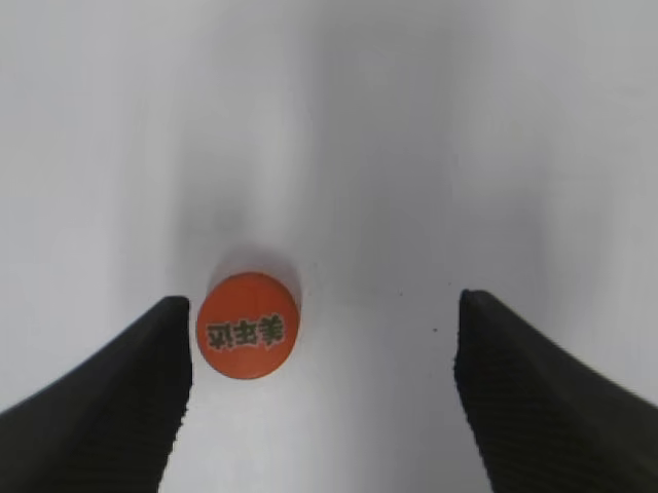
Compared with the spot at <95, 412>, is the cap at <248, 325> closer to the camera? No
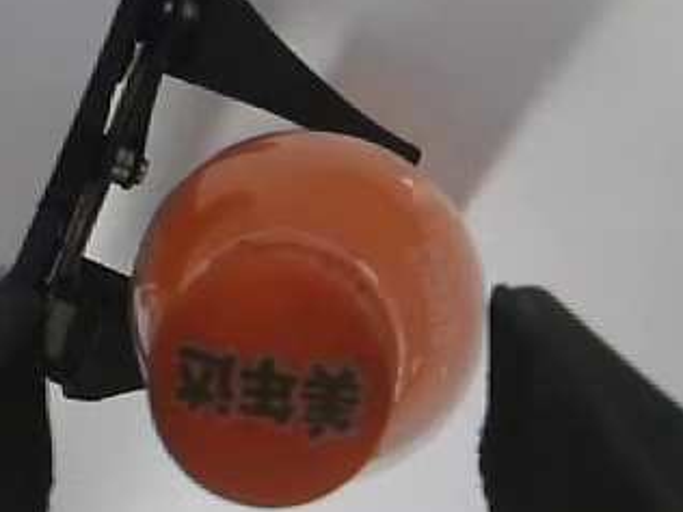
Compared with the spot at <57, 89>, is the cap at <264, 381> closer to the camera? Yes
